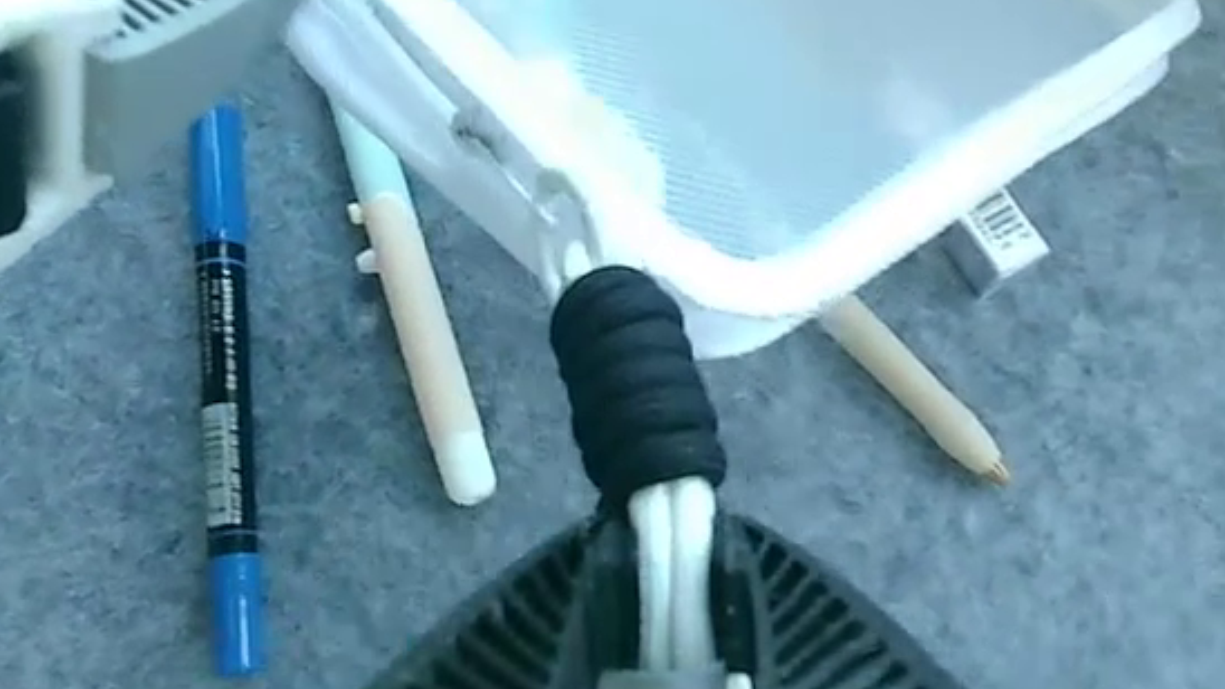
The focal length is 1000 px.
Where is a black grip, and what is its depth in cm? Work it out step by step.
Position in the image: (635, 390)
Edge pixels: (602, 268), (659, 482)
Size in pixels = √((659 - 602)² + (482 - 268)²) = 221 px
True size ≈ 3.0 cm
Distance from the camera = focal length × true size / size in pixels = 1000 × 3.0 / 221 = 13.6 cm
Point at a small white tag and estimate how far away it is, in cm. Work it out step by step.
Position in the image: (989, 231)
Edge pixels: (957, 266), (1028, 219)
Size in pixels = √((1028 - 957)² + (266 - 219)²) = 85 px
True size ≈ 2.1 cm
Distance from the camera = focal length × true size / size in pixels = 1000 × 2.1 / 85 = 24.7 cm
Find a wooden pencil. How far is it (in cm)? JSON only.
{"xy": [913, 390], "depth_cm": 24.5}
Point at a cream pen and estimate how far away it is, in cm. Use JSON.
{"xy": [421, 327], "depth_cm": 23.8}
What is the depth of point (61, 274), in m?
0.245
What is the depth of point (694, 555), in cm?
12.2
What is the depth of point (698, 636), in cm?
12.1
